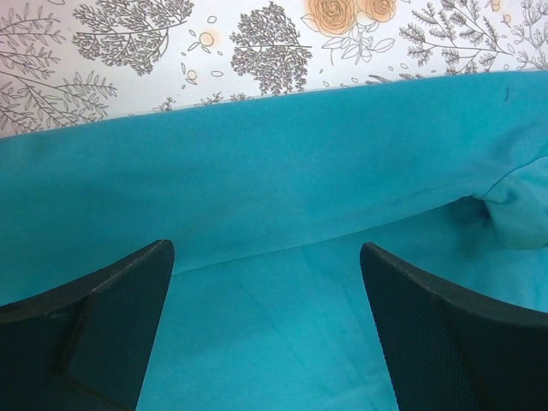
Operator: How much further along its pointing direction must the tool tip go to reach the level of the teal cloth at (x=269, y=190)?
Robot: About 7.8 cm.
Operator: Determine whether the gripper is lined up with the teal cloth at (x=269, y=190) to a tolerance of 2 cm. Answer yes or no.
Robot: No
